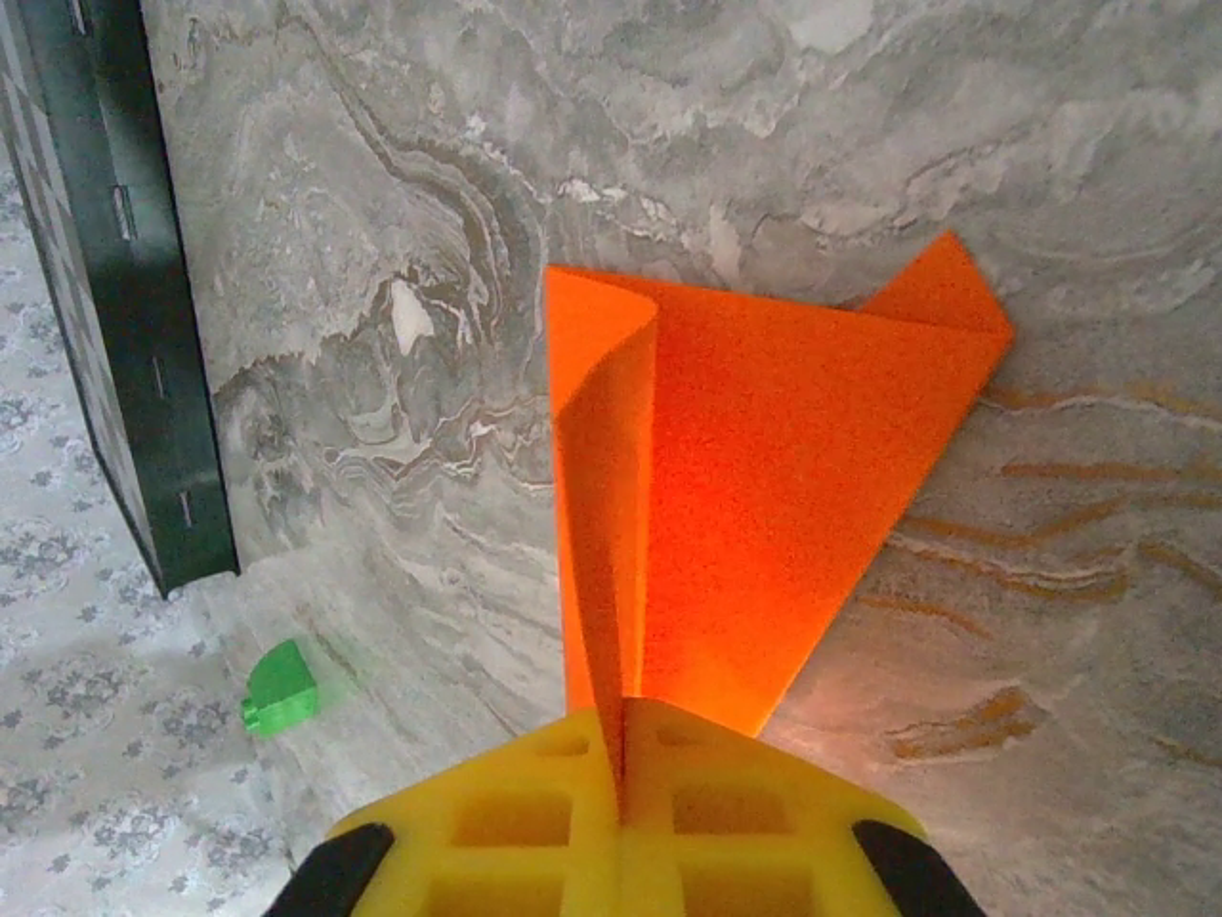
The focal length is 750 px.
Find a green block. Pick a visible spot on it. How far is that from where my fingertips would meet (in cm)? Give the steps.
Where the fingertips would meet: at (622, 741), depth ~ 9.3 cm
Green block: at (281, 688), depth ~ 36.8 cm
Ahead = object depth - fingertip depth = 36.8 - 9.3 = 27.5 cm
Right of the fingertips ~ -16.6 cm
Down from the fingertips ~ 7.9 cm
Total distance = sqrt(ahead**2 + right**2 + down**2) = sqrt(27.5**2 + (-16.6)**2 + 7.9**2) = 33.1 cm
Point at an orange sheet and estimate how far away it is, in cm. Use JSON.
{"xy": [749, 440], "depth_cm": 10.2}
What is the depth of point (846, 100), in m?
0.085
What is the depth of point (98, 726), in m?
0.577
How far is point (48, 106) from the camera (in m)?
0.294
